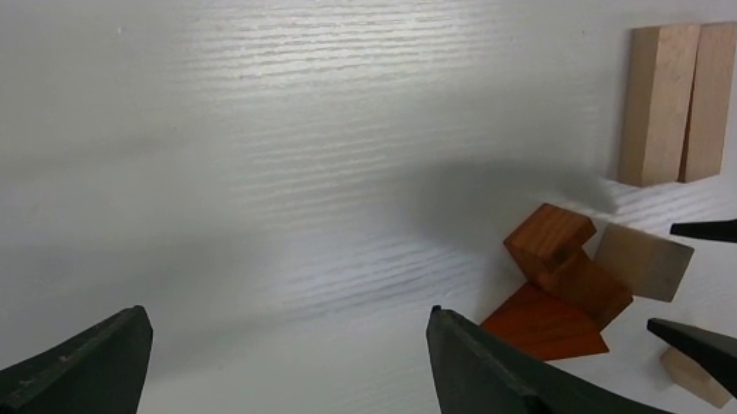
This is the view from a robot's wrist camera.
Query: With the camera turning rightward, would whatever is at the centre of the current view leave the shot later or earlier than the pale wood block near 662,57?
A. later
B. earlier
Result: B
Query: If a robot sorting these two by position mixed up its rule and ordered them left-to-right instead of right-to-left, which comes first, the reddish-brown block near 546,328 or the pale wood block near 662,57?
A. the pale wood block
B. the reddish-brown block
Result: B
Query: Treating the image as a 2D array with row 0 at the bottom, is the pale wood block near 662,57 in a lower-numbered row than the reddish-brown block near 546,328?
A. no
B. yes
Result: A
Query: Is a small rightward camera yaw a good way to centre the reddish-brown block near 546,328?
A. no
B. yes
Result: B
